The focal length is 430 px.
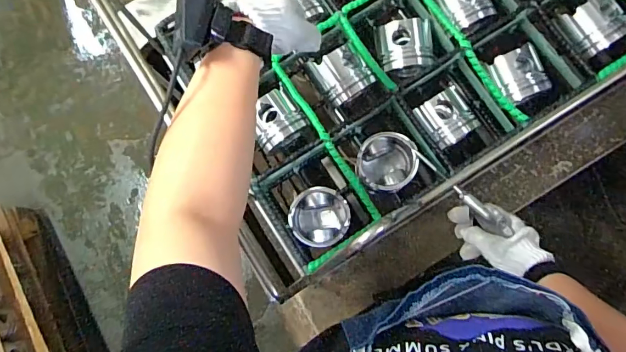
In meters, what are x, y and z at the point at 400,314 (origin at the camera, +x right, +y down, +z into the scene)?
(0.069, 0.109, 0.339)

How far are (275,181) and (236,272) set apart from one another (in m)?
0.34

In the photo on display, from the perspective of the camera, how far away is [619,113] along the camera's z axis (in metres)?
0.72

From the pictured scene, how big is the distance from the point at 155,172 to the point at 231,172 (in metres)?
0.07

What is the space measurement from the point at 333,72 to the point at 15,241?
1.20 metres

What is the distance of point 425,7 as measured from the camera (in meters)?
0.71

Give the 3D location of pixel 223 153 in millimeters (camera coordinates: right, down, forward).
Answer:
(-81, -20, 388)

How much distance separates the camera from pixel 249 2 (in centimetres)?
41.9

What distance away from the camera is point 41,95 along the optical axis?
1.64 m

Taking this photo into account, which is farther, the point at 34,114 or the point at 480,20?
the point at 34,114

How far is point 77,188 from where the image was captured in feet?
4.97

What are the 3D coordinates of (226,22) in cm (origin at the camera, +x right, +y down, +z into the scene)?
(-8.0, -14.2, 39.7)

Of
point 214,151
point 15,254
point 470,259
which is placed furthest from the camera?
point 15,254

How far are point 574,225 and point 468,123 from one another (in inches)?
38.99

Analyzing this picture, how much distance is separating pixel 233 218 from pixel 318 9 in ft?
1.55

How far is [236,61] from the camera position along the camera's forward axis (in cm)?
40.5

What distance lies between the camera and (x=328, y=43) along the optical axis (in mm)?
798

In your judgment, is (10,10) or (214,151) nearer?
(214,151)

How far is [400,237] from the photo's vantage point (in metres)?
0.70

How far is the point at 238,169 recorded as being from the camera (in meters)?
0.40

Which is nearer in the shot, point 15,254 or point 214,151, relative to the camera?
point 214,151

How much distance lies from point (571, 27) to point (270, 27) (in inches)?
21.82

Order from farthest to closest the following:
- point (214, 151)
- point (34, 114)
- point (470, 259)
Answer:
point (34, 114)
point (470, 259)
point (214, 151)
